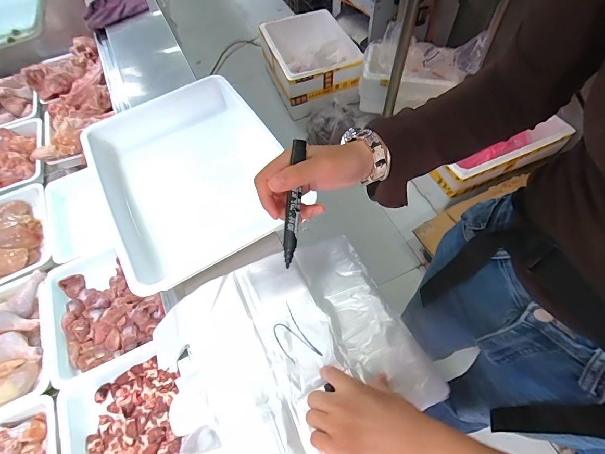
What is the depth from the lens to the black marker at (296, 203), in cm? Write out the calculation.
Edges: (299, 139), (286, 268)
Real span across the view ≈ 11.9 cm
Span in pixels = √((299 - 286)² + (268 - 139)²) = 130 px
Focal length ≈ 330 px
Depth = focal length · real span / span in pixels = 330 · 11.9 / 130 = 30.2 cm
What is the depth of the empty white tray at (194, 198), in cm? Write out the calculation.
Edges: (111, 215), (280, 144)
Real span across the view ≈ 32.6 cm
Span in pixels = √((280 - 111)² + (215 - 144)²) = 183 px
Depth = focal length · real span / span in pixels = 330 · 32.6 / 183 = 58.8 cm
